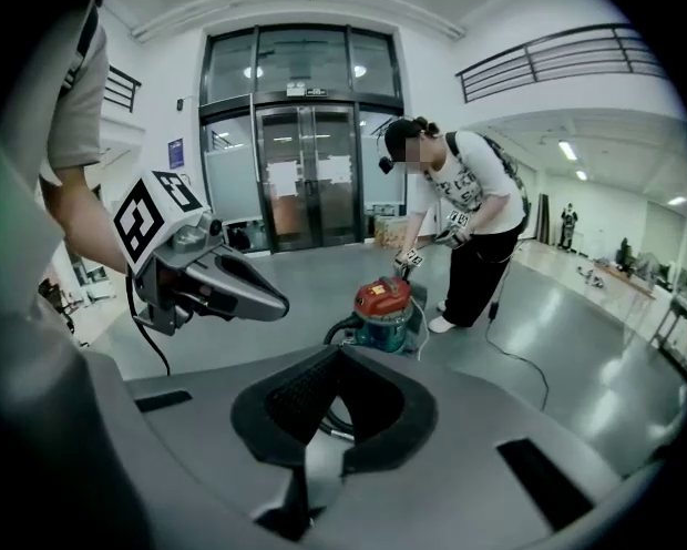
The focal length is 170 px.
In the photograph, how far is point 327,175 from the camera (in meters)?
2.558

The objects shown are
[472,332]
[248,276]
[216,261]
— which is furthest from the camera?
[472,332]

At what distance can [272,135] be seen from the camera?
2061 millimetres

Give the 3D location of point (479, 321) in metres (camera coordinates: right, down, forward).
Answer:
(1.117, 0.393, 1.152)

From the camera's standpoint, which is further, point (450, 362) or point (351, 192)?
point (351, 192)

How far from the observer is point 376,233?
3048 millimetres

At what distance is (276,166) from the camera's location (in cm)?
230.7

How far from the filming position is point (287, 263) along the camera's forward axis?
2.472 metres

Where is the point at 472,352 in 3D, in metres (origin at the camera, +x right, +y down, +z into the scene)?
(0.856, 0.523, 0.914)

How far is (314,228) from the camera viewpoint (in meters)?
2.914

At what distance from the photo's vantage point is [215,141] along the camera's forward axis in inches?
74.08

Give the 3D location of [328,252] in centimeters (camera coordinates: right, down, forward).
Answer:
(-25.7, -38.9, 283.5)

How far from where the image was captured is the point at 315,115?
205.6 cm

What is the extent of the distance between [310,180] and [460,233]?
2550 millimetres

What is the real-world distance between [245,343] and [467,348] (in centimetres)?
156.5

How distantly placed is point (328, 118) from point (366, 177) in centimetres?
123.9

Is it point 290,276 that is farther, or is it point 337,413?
point 290,276

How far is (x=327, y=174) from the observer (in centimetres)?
254.9

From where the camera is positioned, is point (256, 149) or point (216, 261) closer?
point (216, 261)

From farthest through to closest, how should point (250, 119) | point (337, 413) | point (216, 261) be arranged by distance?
point (250, 119)
point (337, 413)
point (216, 261)

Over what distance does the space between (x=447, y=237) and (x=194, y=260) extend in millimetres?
915

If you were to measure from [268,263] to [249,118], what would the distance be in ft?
8.162

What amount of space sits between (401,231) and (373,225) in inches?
24.73
